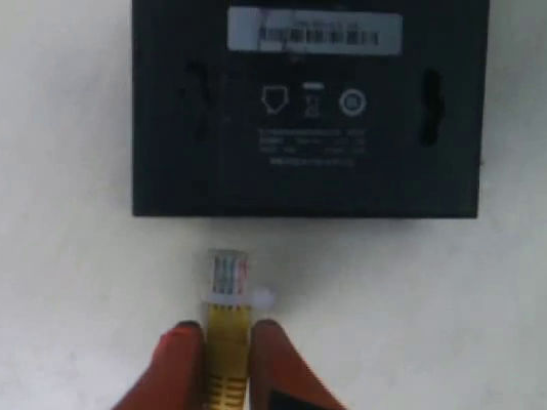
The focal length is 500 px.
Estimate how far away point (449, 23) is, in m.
0.119
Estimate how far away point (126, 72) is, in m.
0.136
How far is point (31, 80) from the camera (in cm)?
13.4
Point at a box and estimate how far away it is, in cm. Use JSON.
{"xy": [306, 154], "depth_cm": 11.8}
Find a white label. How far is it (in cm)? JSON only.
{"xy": [316, 31], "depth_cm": 11.6}
